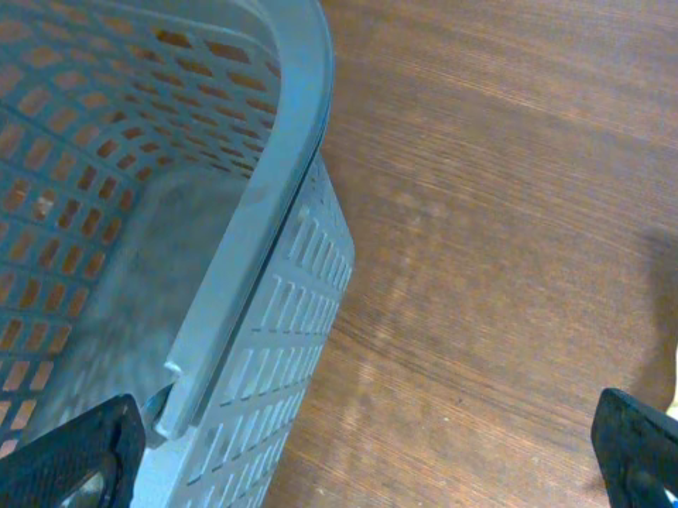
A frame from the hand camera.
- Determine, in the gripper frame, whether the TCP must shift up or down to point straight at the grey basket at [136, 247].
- Down.
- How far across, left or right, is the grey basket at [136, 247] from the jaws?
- Left: 227 mm.
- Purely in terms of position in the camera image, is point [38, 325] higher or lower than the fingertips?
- Higher.
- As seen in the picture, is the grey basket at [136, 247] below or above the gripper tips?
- Above.
